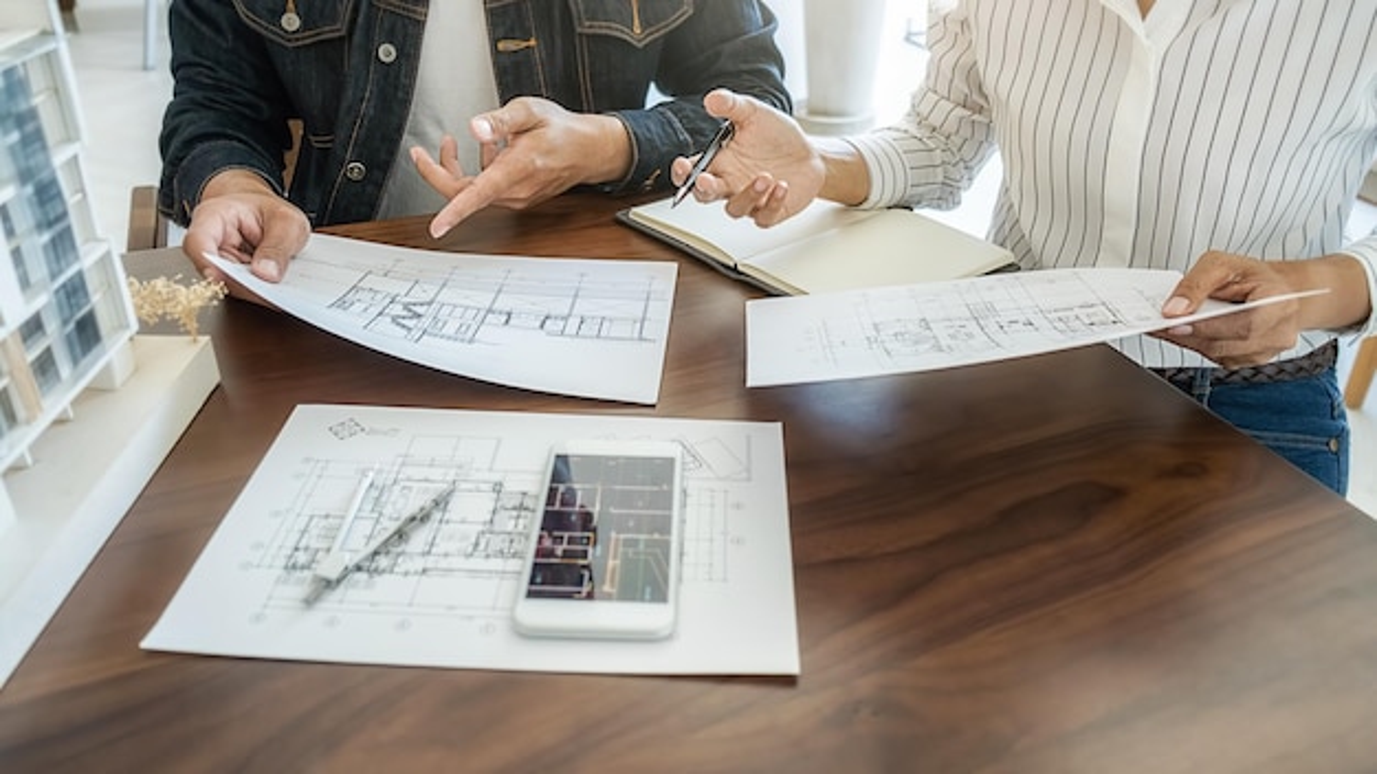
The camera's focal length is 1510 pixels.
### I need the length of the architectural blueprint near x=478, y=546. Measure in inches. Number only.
14.2

